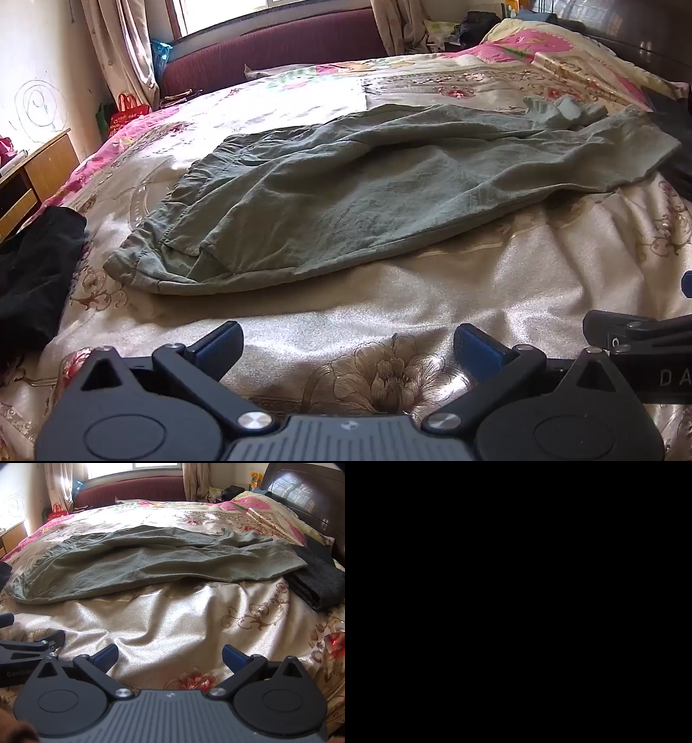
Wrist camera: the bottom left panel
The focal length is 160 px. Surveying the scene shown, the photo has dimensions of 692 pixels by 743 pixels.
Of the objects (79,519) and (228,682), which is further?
(79,519)

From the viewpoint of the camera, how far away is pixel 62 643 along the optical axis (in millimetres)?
159

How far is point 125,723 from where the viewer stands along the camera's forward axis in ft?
0.13

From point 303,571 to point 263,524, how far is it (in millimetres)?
470

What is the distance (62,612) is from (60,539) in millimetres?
479

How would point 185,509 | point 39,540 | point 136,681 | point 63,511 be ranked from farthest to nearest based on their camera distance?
point 63,511
point 185,509
point 39,540
point 136,681

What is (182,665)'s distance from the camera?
6.34 inches

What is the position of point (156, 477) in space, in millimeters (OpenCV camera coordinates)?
(-175, -1735, 1634)

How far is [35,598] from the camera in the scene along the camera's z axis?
0.23m

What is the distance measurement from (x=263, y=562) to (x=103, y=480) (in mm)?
2462

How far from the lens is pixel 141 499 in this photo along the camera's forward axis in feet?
5.71

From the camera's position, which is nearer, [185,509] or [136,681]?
[136,681]

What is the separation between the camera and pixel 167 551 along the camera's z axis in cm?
35.9

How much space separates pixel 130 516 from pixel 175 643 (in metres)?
0.73

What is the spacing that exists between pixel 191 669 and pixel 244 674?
0.327 ft

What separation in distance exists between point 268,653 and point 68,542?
0.60 m

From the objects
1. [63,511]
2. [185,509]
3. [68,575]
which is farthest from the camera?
[63,511]

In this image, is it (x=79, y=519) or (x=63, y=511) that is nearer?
(x=79, y=519)

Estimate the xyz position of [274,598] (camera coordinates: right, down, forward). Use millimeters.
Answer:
(183, -16, 239)

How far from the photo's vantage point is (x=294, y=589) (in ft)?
0.91

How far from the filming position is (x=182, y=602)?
23.9 centimetres

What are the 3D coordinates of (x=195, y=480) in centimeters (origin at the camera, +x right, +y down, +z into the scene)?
(35.0, -170.5, 164.3)

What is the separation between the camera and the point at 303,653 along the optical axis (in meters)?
0.17
